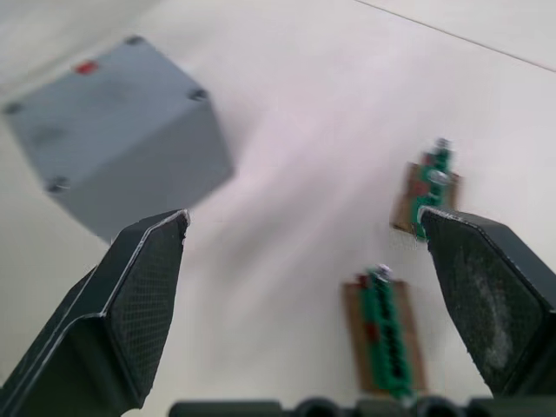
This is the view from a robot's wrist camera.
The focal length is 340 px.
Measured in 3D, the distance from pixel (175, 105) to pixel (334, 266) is 9.2 centimetres.
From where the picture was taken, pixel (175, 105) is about 13.2 centimetres away.
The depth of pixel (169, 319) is 8.7 centimetres.
